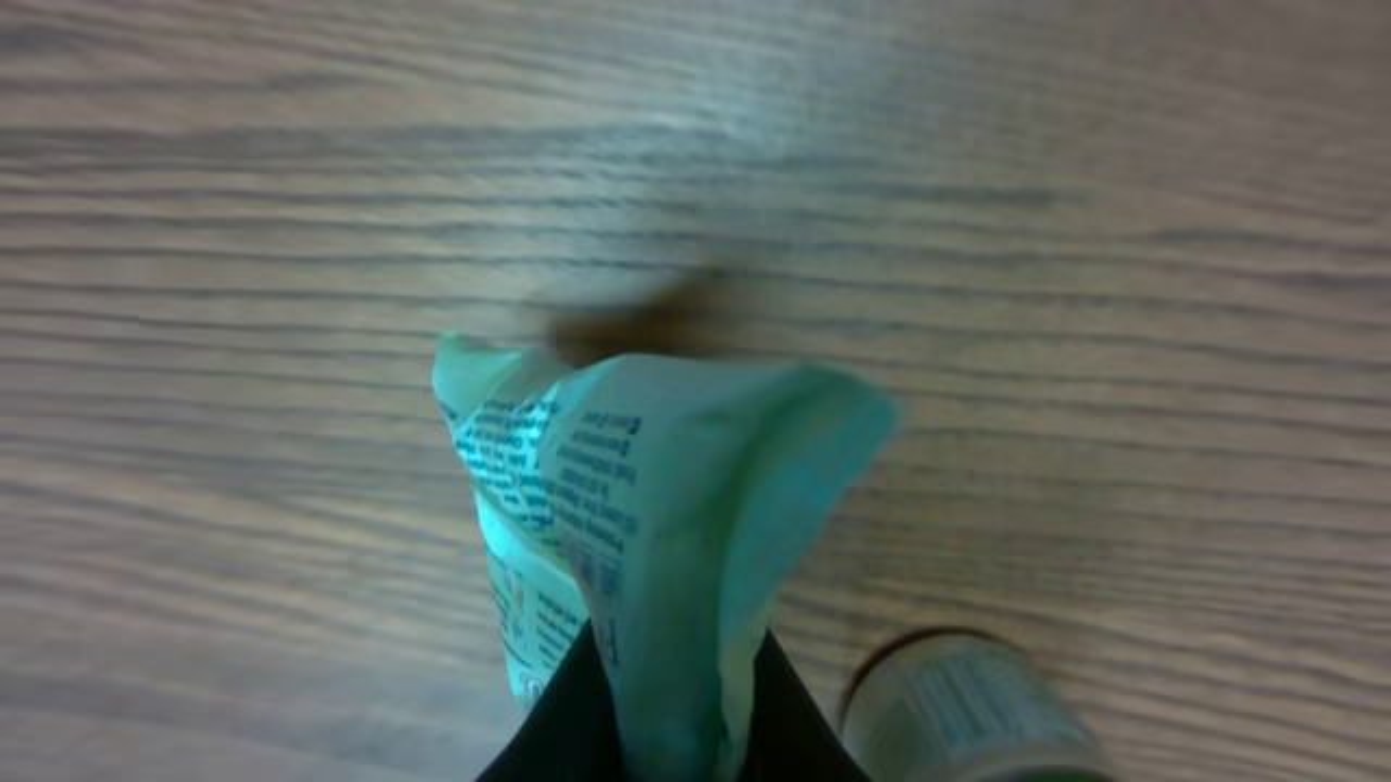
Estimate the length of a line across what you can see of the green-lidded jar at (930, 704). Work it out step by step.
Actual size ~ 6.2 cm
Edges: (842, 704), (1066, 704)
Size in pixels = 1066 - 842 = 224 px
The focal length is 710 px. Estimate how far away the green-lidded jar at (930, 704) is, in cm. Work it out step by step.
Depth = focal length * actual size / size in pixels = 710 * 6.2 / 224 = 19.7 cm
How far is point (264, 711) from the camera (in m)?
0.223
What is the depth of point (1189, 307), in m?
0.194
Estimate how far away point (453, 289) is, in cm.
19.4
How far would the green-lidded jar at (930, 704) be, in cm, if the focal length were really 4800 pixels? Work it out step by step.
Depth = focal length * actual size / size in pixels = 4800 * 6.2 / 224 = 132.9 cm
